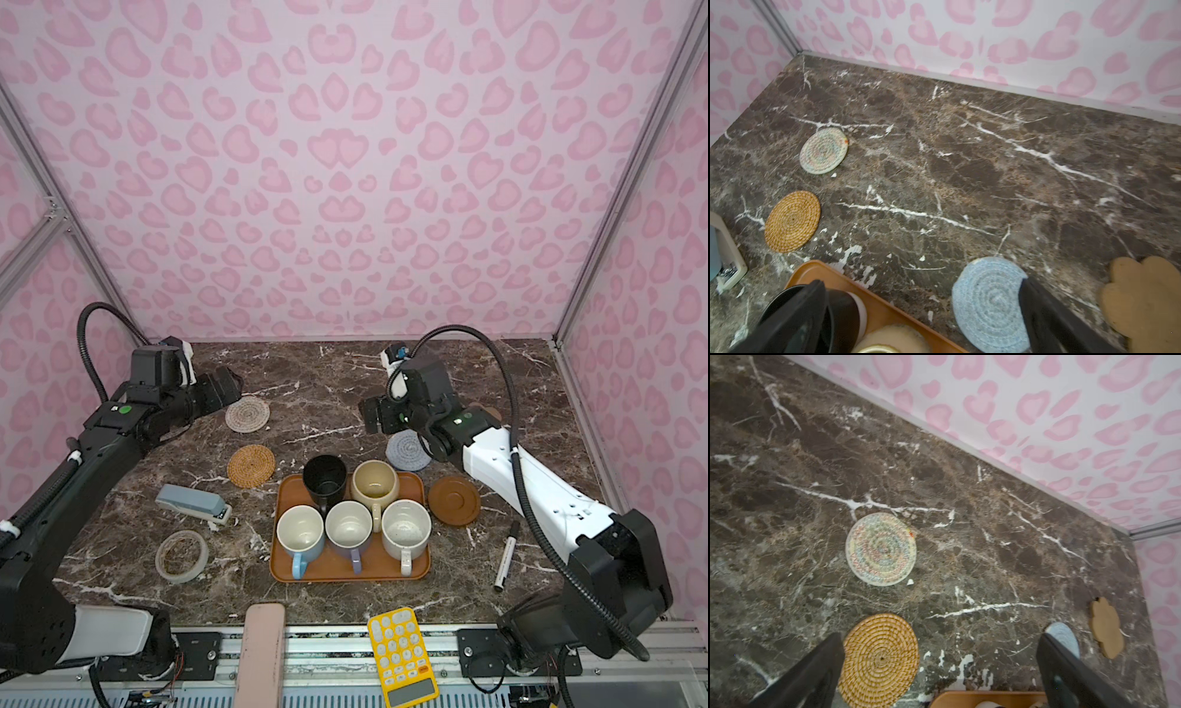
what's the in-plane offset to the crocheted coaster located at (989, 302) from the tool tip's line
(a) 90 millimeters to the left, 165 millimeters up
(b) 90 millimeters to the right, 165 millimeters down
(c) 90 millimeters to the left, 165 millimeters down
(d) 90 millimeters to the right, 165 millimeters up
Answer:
b
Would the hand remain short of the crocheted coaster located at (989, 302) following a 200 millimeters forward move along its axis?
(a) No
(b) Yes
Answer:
a
